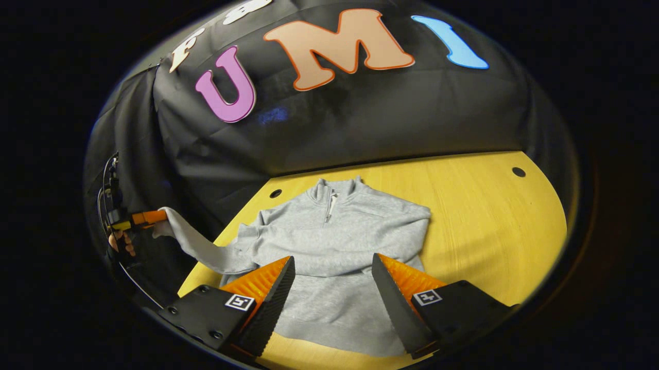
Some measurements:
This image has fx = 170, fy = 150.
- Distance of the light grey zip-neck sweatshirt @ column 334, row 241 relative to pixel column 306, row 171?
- 42.8 cm
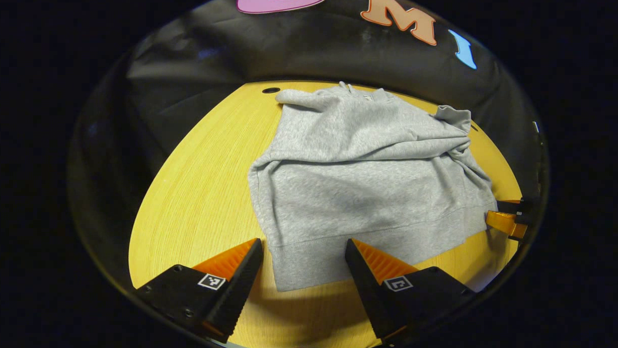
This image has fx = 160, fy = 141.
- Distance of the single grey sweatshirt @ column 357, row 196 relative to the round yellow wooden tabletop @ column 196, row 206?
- 19.3 cm
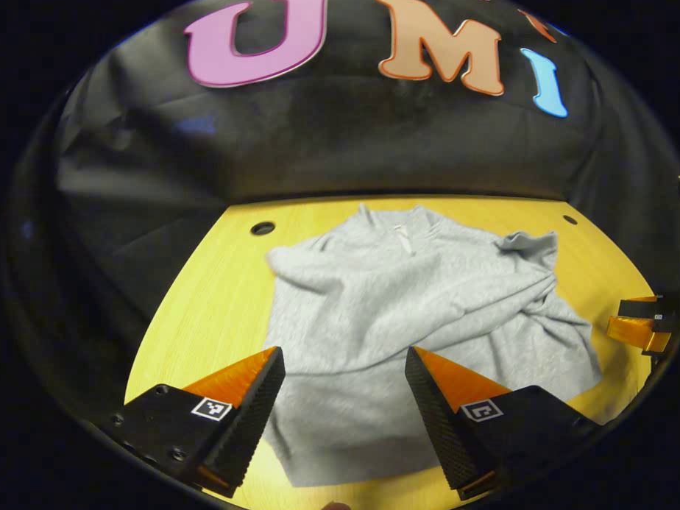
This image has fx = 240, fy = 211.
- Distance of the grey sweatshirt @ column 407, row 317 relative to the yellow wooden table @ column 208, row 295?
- 28.5 cm
